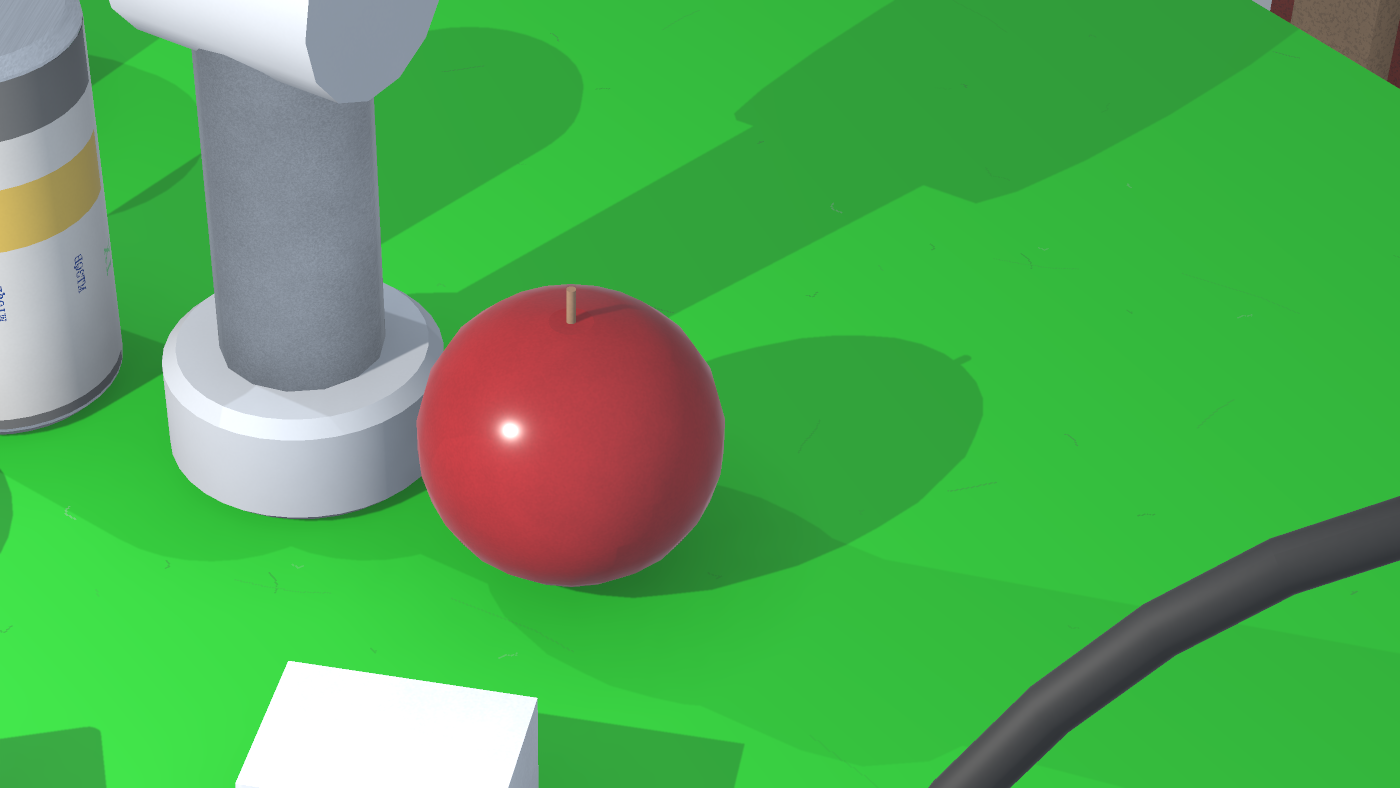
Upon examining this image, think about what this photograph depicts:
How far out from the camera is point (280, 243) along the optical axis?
2.457 ft

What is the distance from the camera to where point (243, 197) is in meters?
0.74

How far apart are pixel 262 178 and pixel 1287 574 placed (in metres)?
0.43

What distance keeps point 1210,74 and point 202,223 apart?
1.139 ft

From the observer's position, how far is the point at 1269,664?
0.76 m

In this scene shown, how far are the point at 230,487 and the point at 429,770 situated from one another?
0.507ft

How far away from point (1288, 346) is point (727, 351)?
169 millimetres

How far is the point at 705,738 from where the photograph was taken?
0.73 metres

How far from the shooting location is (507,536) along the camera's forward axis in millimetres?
736

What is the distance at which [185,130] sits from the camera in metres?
0.94

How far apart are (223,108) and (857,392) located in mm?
214

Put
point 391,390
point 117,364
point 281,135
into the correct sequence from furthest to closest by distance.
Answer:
point 117,364
point 391,390
point 281,135

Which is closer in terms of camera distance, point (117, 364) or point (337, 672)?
point (337, 672)

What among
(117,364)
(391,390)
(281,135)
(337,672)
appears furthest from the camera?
(117,364)

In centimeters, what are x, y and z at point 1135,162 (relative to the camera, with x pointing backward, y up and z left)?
(-94.4, 7.6, -14.3)

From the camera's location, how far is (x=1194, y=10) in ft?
3.35

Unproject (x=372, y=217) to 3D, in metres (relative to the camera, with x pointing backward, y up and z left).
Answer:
(-0.763, 0.047, 0.087)

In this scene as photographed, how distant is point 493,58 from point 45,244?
241 mm

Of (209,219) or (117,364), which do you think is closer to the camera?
(209,219)

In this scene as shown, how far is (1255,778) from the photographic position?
723 millimetres

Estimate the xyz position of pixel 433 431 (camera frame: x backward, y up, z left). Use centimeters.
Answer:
(-74.2, -1.0, 6.9)

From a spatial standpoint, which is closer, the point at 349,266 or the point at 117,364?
the point at 349,266

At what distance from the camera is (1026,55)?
995 millimetres
